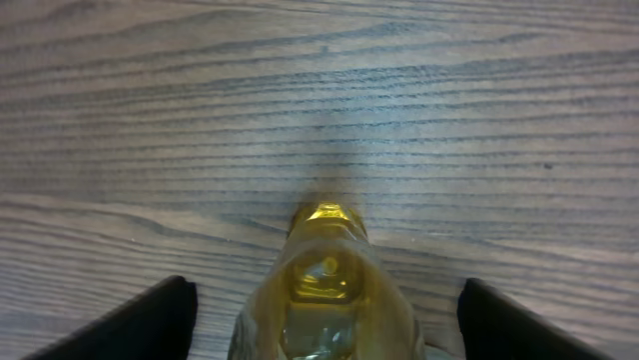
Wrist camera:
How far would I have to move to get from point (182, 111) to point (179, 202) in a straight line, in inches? 2.1 in.
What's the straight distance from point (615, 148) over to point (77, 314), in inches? 13.1 in.
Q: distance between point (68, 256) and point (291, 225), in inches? 5.5 in.
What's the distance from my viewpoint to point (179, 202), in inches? 7.6 in.
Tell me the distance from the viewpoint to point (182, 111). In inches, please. 7.5 in.
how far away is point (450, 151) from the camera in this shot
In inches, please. 7.3 in.
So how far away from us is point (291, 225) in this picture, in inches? 7.5 in.
